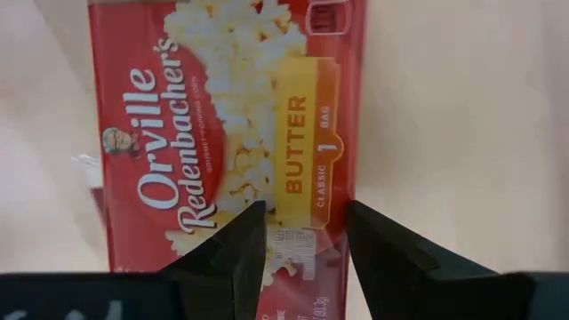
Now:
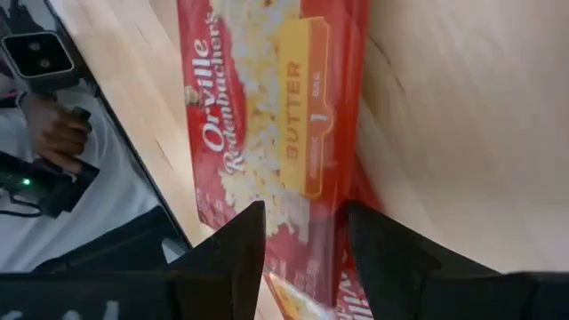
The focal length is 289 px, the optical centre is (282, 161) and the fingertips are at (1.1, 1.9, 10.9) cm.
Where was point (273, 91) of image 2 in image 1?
[268, 126]
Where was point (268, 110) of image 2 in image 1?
[259, 147]
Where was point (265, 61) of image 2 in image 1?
[258, 96]
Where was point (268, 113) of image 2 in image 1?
[260, 149]
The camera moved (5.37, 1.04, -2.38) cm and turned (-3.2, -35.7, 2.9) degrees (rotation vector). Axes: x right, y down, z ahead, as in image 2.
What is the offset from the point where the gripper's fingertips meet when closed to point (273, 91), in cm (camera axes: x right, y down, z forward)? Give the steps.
Same point in image 1: (268, 126)
Lens distortion: small
With the camera's turn undone = (268, 126) rotated by (3.2, 35.7, -2.9) degrees = (467, 96)
Shift in x = 467 - 273 = 194 px
Pixels from centre = 467 - 282 = 185 px
Depth = (focal length × move right - pixels from centre × move ahead) / shift = (289 × 5.37 - 185 × (-2.38)) / 194 = (1551.93 - (-440.3)) / 194 = 1992.23 / 194 = 10.3 cm
Right of the camera = (x - centre x) × depth / focal length = (273 - 282) × 10.3 / 289 = -0.3 cm
Down from the camera = (y - centre y) × depth / focal length = (91 - 161) × 10.3 / 289 = -2.5 cm
From the fingertips = (right, down, depth) - fingertips = (-0.3, -2.5, 10.3) - (1.1, 1.9, 10.9) = (-1.4, -4.4, -0.6) cm
Between the fingers? no
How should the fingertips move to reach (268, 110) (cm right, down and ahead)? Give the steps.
Same point in image 1: (259, 147)
Lens distortion: small
With the camera's turn undone = (259, 147) rotated by (3.2, 35.7, -2.9) degrees = (456, 123)
Shift in x = 456 - 268 = 188 px
Pixels from centre = 456 - 282 = 174 px
Depth = (focal length × move right - pixels from centre × move ahead) / shift = (289 × 5.37 - 174 × (-2.38)) / 188 = (1551.93 - (-414.12)) / 188 = 1966.05 / 188 = 10.5 cm
Right of the camera = (x - centre x) × depth / focal length = (268 - 282) × 10.5 / 289 = -0.5 cm
Down from the camera = (y - centre y) × depth / focal length = (110 - 161) × 10.5 / 289 = -1.9 cm
From the fingertips = (right, down, depth) - fingertips = (-0.5, -1.9, 10.5) - (1.1, 1.9, 10.9) = (-1.6, -3.8, -0.4) cm
Between the fingers? no
